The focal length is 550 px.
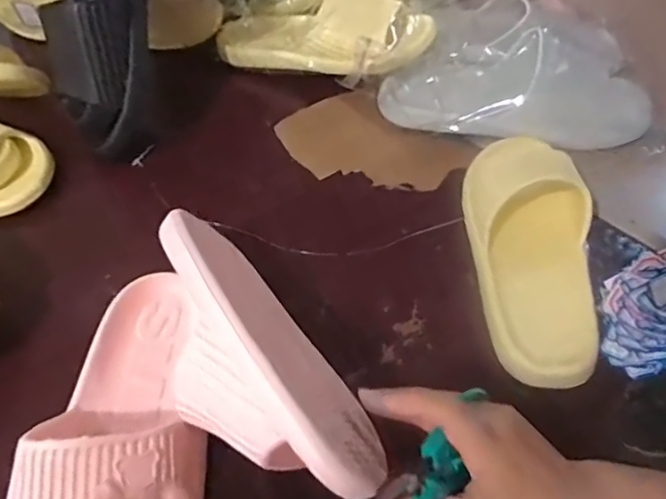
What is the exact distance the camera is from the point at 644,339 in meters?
0.374

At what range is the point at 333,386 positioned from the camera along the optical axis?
0.382 metres

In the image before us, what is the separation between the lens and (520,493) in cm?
29.8

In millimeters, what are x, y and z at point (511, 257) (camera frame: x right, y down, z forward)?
(145, 7, 437)

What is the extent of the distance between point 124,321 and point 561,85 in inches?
17.88

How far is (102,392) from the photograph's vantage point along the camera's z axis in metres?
0.407

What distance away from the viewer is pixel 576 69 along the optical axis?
0.543 m

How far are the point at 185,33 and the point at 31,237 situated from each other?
288 mm

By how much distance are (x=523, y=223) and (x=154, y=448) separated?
313 mm

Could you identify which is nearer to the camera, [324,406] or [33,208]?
[324,406]

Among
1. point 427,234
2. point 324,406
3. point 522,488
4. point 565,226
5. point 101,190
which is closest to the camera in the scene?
point 522,488

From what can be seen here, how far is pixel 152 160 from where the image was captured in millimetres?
565

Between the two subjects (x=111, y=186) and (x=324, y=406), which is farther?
(x=111, y=186)

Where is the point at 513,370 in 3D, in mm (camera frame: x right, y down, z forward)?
(135, 90, 404)

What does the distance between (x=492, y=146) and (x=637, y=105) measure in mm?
183

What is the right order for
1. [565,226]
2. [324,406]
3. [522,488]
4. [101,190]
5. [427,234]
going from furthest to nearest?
1. [101,190]
2. [427,234]
3. [565,226]
4. [324,406]
5. [522,488]

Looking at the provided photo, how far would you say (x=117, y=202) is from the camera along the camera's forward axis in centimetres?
55.3

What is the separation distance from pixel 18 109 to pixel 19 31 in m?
0.147

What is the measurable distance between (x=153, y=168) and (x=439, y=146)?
28.6 cm

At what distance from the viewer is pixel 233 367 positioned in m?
0.333

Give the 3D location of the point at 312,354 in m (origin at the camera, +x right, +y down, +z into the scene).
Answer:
(-0.014, 0.076, 0.405)

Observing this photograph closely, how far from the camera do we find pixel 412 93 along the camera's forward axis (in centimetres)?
56.9

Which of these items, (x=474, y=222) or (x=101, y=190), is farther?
(x=101, y=190)
